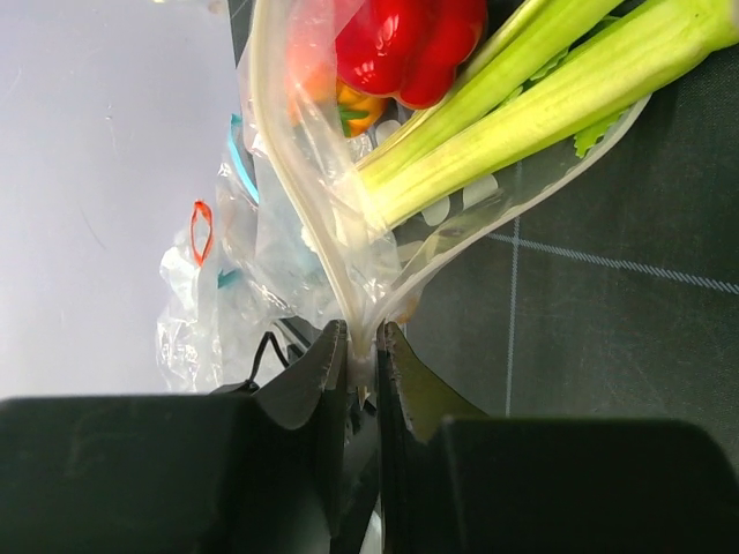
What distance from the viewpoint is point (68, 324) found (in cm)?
65.8

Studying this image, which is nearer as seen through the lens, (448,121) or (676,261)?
(676,261)

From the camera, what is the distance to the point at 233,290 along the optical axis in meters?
0.539

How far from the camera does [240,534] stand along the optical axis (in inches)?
1.52

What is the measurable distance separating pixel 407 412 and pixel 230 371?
519 millimetres

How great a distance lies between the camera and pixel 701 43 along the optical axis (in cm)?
12.8

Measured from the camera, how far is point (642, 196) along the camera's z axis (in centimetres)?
15.9

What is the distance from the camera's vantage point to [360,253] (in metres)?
0.158

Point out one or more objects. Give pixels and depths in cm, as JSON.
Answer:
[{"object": "zipper", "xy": [335, 266], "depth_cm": 15.4}]

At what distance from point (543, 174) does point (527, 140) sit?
0.81 inches

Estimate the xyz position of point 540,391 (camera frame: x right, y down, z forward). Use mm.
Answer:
(83, 56, 219)

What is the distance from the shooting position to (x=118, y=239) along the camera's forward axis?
66.0 cm

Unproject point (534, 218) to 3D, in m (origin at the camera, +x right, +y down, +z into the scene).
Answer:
(0.074, -0.026, 0.204)

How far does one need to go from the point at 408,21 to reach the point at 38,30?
627mm

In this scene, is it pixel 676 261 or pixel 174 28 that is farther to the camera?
pixel 174 28

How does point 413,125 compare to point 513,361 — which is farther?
point 513,361

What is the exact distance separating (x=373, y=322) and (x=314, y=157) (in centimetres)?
6.3

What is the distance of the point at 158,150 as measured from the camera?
2.153 ft
